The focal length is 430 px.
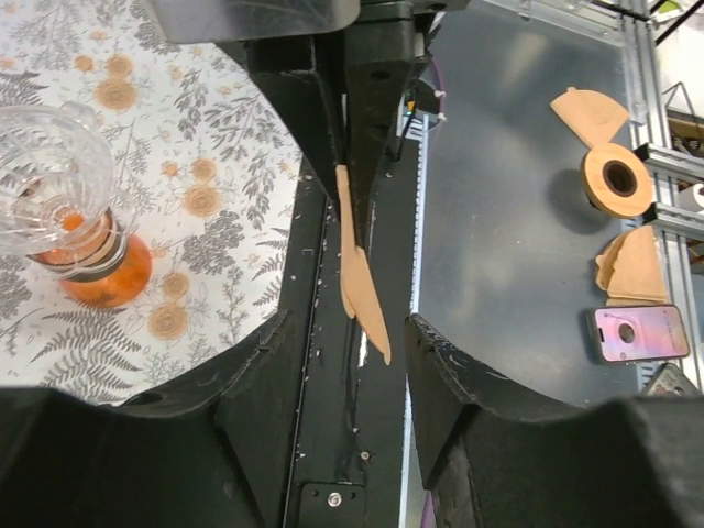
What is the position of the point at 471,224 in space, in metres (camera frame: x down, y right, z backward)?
(-0.060, 0.164, -0.596)

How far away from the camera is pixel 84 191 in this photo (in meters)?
0.328

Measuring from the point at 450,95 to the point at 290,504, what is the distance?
594 mm

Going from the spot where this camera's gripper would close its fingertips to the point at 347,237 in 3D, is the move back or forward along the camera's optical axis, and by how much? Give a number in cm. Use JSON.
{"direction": "forward", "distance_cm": 6.3}

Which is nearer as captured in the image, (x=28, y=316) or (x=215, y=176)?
(x=28, y=316)

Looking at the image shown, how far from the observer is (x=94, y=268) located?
335 millimetres

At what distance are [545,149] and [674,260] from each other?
27.4 cm

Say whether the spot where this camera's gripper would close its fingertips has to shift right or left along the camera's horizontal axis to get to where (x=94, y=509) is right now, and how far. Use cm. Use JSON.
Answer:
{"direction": "left", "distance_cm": 2.4}

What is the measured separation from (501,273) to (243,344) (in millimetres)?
528

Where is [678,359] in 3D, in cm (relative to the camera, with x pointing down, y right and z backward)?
(13.2, 47.1, -61.6)

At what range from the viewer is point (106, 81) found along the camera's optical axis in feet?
1.710

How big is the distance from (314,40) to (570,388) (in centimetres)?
57.6

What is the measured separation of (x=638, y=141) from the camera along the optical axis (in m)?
0.733

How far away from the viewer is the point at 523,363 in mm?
555

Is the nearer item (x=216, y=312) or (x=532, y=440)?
(x=532, y=440)

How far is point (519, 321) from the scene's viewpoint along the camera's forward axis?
22.50 inches

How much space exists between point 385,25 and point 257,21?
1.98 inches

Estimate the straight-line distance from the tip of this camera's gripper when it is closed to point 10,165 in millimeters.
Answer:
293

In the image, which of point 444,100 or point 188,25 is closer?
point 188,25

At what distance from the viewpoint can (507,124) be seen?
665 millimetres

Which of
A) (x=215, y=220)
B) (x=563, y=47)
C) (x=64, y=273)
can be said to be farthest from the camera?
(x=563, y=47)

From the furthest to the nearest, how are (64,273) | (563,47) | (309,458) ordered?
(563,47), (309,458), (64,273)

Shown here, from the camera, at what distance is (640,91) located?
77.2cm

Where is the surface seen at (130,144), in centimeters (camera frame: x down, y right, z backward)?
(-14.7, -26.6, -50.7)

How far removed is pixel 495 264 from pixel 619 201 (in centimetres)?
21.8

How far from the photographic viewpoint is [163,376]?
44.5cm

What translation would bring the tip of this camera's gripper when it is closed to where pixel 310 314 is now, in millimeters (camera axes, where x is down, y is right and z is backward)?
(35, -49, -359)
